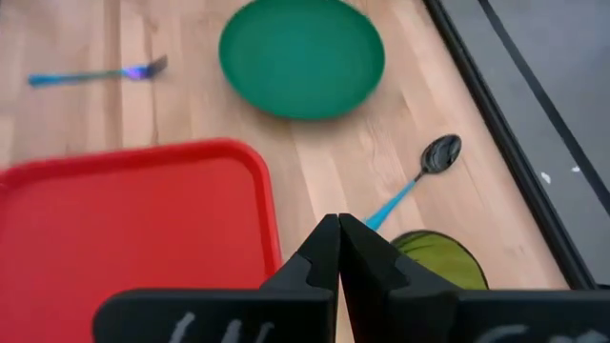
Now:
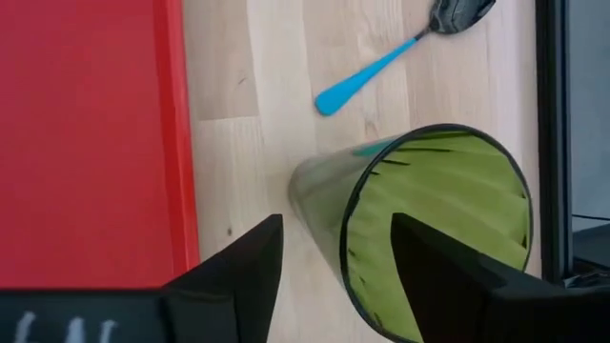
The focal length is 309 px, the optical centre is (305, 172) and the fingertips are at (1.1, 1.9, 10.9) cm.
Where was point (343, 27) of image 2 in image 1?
[366, 182]
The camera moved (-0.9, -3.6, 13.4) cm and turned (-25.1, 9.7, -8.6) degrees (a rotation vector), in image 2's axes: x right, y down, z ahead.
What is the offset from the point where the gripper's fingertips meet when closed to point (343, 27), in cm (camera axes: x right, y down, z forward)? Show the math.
In image 1: (366, 182)
Lens distortion: small
Corrected for the turn = (366, 182) rotated by (25.1, -9.7, 8.6) degrees = (323, 47)
Disparity in x = 323 − 343 = -20 px
Pixels from centre = 323 − 305 = 18 px
Depth = (focal length × move right − pixels from centre × move ahead) / disparity = (309 × (-0.9) − 18 × 13.4) / (-20) = (-278.1 − 241.2) / (-20) = -519.3 / (-20) = 26.0 cm
Right of the camera = (x − centre x) × depth / focal length = (343 − 305) × 26.0 / 309 = 3.2 cm
Down from the camera = (y − centre y) × depth / focal length = (27 − 172) × 26.0 / 309 = -12.2 cm
From the fingertips = (right, down, depth) − fingertips = (3.2, -12.2, 26.0) − (1.1, 1.9, 10.9) = (2.1, -14.1, 15.1) cm
Would the fingertips close on that exact spot? no
